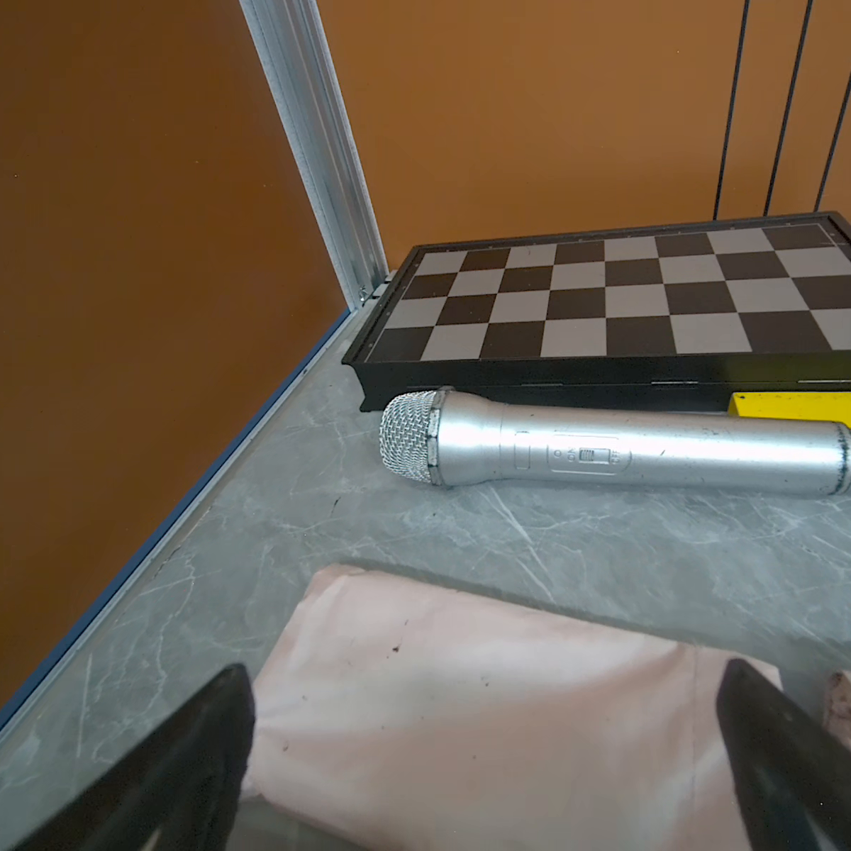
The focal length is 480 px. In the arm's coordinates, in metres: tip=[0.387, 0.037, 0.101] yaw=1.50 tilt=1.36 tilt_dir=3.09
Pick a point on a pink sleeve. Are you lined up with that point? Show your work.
Pink sleeve: pixel (485, 708)
Going straight down, the gripper lands at: (516, 795)
Error right in the image ≈ -0.010 m
Error up in the image ≈ 0.025 m
Image right, in the arm's axes = (cos(yaw), sin(yaw)) = (cos(1.50), sin(1.50)) = (0.071, 0.997)
Image up, in the arm's axes = (-sin(yaw), cos(yaw)) = (-0.997, 0.071)
Move = error right × image right + error up × image up = -0.010 × (0.071, 0.997) + 0.025 × (-0.997, 0.071) = (-0.026, -0.008) m
New position = tip + move = (0.387, 0.037) + (-0.026, -0.008) = (0.361, 0.029) m
Distance to move = √((-0.026)² + (-0.008)²) = 0.027 m
Lined up (within 0.02 m)? 0.027 ≥ 0.02, so no
